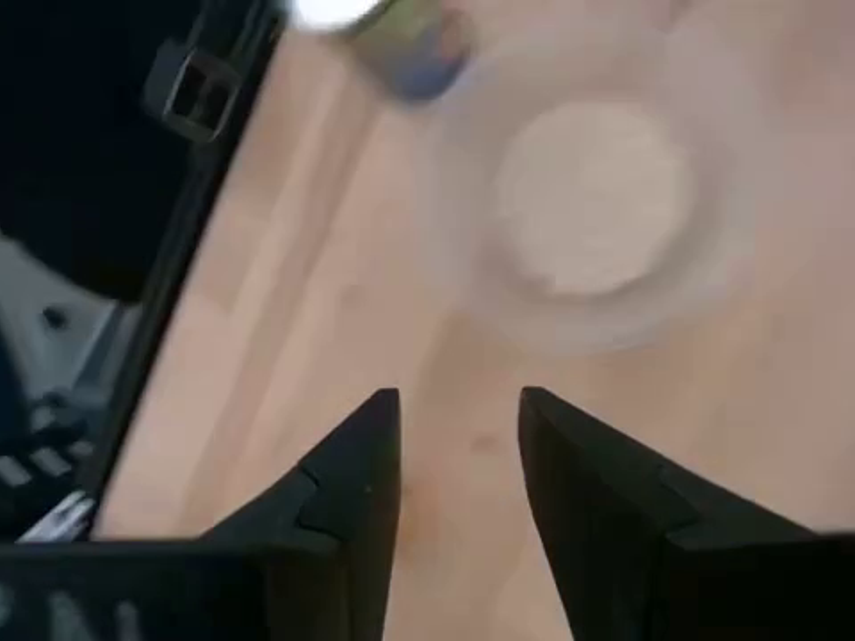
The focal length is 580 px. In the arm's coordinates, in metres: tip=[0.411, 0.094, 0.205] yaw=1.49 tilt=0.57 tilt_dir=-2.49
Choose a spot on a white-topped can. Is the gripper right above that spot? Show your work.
White-topped can: pixel (407, 36)
Going straight down, the gripper lands at: (589, 374)
Offset right in the image: about -0.072 m
Offset up in the image: about 0.159 m
Image right, in the arm's axes = (cos(yaw), sin(yaw)) = (cos(1.49), sin(1.49)) = (0.081, 0.997)
Image up, in the arm's axes = (-sin(yaw), cos(yaw)) = (-0.997, 0.081)
Move = offset right * image right + offset up * image up = -0.072 * (0.081, 0.997) + 0.159 * (-0.997, 0.081) = (-0.164, -0.059) m
New position = tip + move = (0.411, 0.094) + (-0.164, -0.059) = (0.247, 0.035) m
Length of the move = sqrt((-0.164)^2 + (-0.059)^2) = 0.174 m
Lined up (within 0.02 m)? 0.174 >= 0.02, so no
